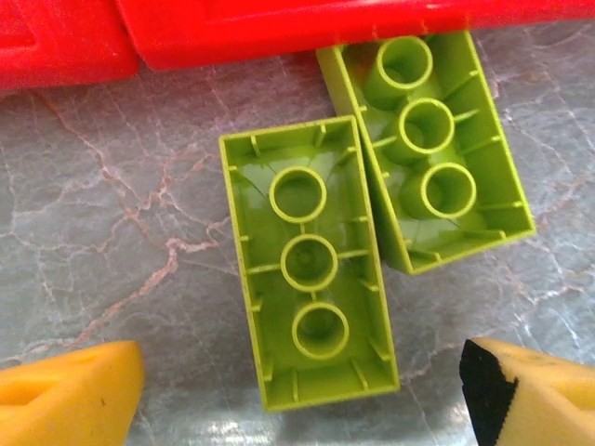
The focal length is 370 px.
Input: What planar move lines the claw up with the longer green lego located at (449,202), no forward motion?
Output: Right 1.5 inches; up 1.4 inches.
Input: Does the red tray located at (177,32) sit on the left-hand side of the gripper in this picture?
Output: Yes.
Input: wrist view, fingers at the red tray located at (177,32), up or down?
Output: Up.
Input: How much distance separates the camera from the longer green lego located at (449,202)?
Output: 3.6 inches.
